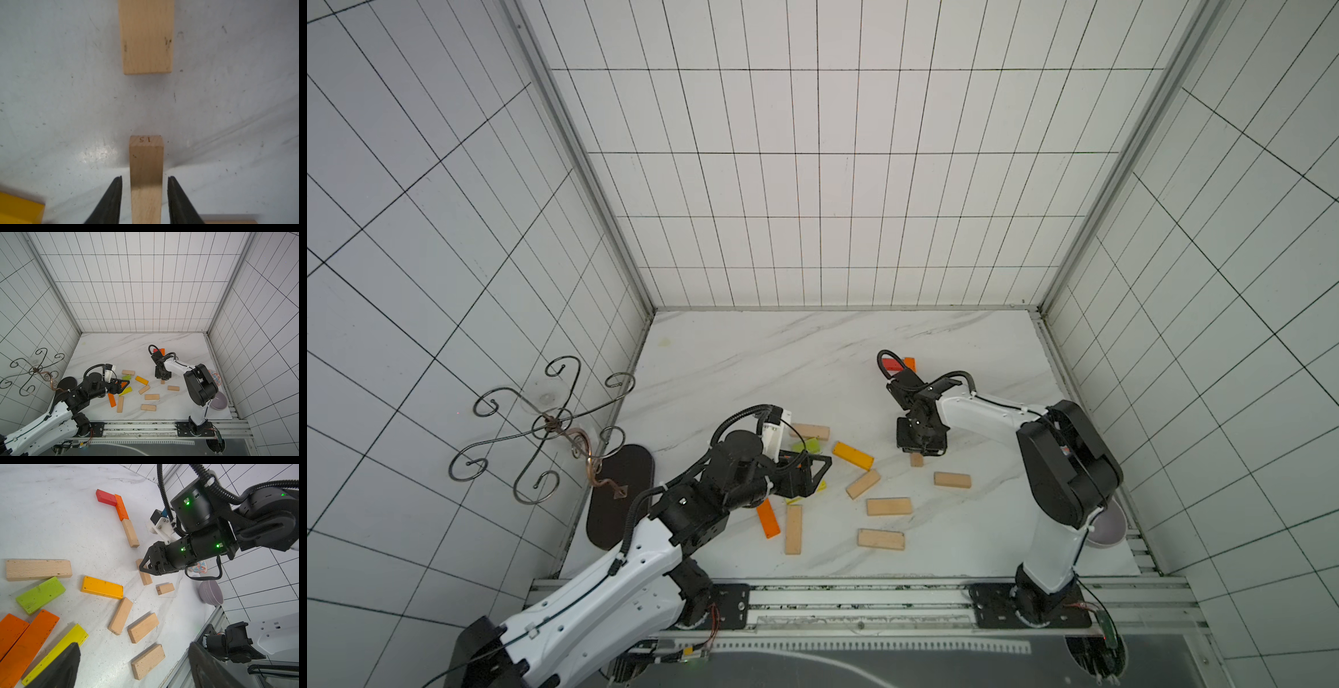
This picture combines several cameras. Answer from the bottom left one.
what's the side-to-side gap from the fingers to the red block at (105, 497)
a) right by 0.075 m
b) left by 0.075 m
b

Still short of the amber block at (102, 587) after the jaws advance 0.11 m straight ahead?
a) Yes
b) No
a

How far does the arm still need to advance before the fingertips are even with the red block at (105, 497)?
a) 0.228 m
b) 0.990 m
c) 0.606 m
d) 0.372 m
d

